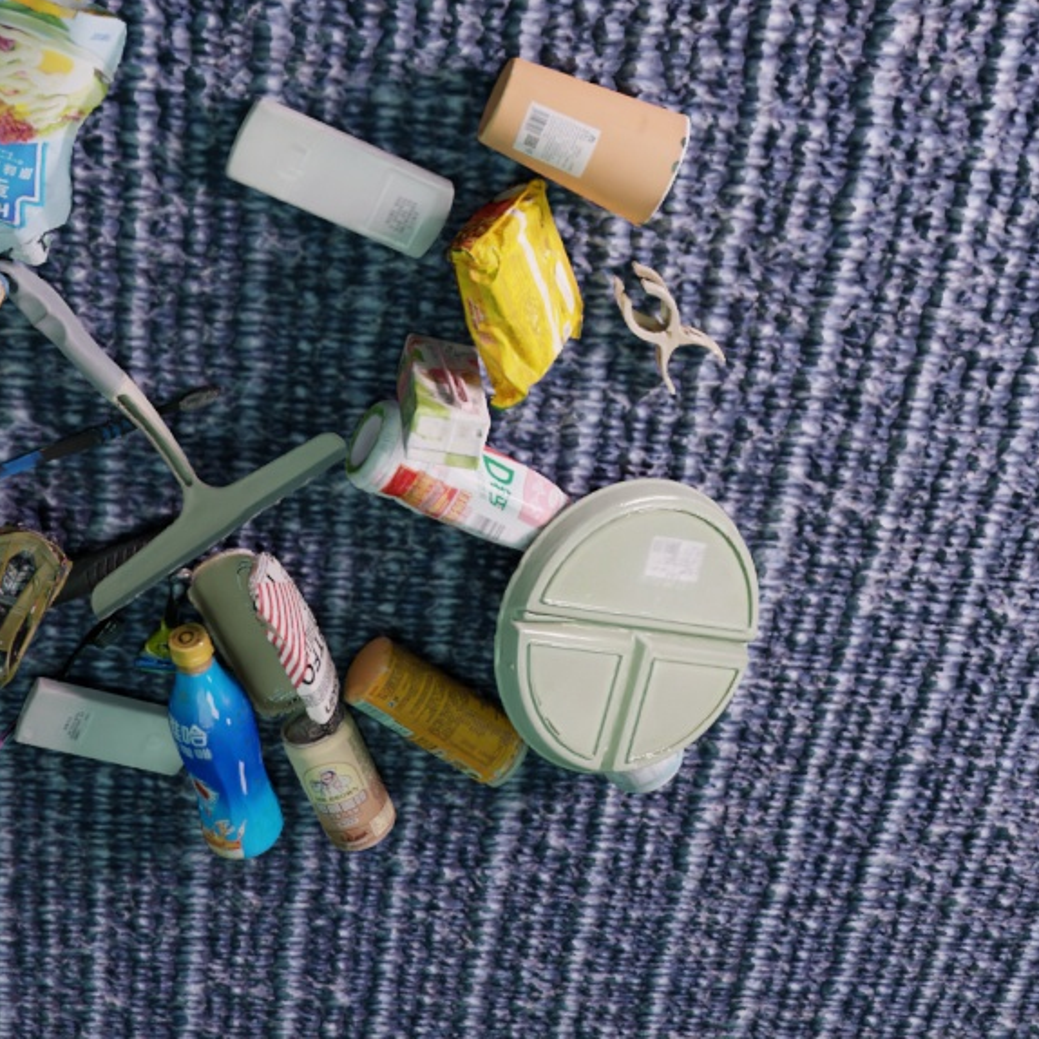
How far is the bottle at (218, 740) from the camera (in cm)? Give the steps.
Edge pixels: (184, 623), (251, 857)
True span parallel to the image plane ≈ 18.5 cm
Span in pixels = sqrt((251 - 184)^2 + (857 - 623)^2) = 243 px
Focal length ≈ 1660 px
Distance = focal length * true span / span in pixels = 1660 * 18.5 / 243 = 126.4 cm
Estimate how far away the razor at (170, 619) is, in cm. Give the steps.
Edge pixels: (188, 573), (145, 671)
True span parallel to the image plane ≈ 7.9 cm
Span in pixels = sqrt((188 - 145)^2 + (671 - 573)^2) = 107 px
Distance = focal length * true span / span in pixels = 1660 * 7.9 / 107 = 122.6 cm
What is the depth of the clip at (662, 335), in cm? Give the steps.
Edge pixels: (611, 280), (675, 390)
True span parallel to the image plane ≈ 9.0 cm
Span in pixels = sqrt((675 - 611)^2 + (390 - 280)^2) = 127 px
Distance = focal length * true span / span in pixels = 1660 * 9.0 / 127 = 117.6 cm
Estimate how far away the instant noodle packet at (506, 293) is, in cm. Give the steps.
Edge pixels: (488, 203), (543, 377)
True span parallel to the image plane ≈ 12.2 cm
Span in pixels = sqrt((543 - 488)^2 + (377 - 203)^2) = 182 px
Distance = focal length * true span / span in pixels = 1660 * 12.2 / 182 = 111.3 cm
